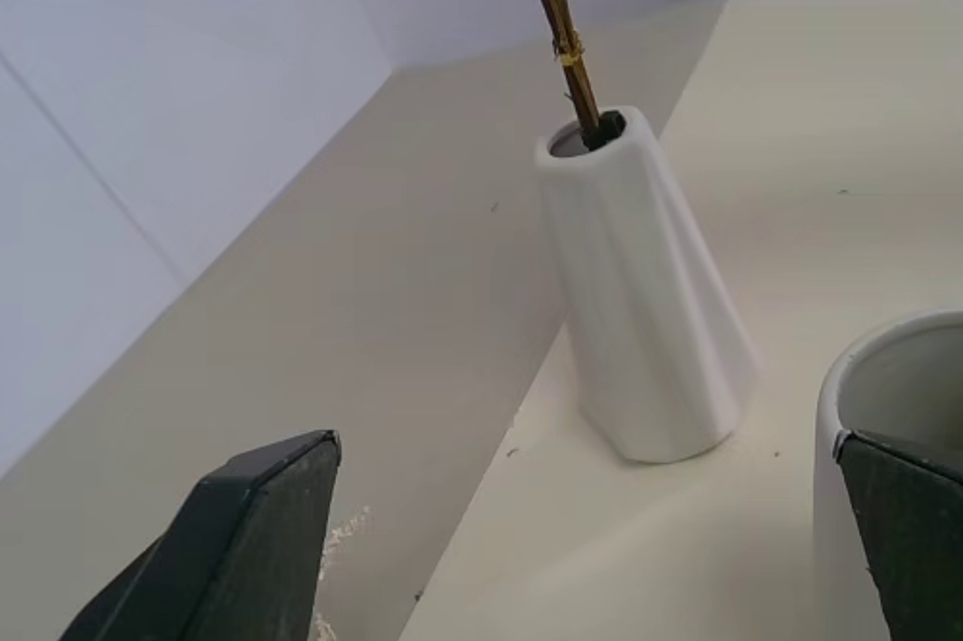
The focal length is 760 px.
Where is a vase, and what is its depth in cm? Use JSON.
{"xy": [639, 292], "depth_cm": 28.5}
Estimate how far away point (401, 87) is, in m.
0.887
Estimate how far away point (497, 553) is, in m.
0.342
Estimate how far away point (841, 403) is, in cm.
16.3
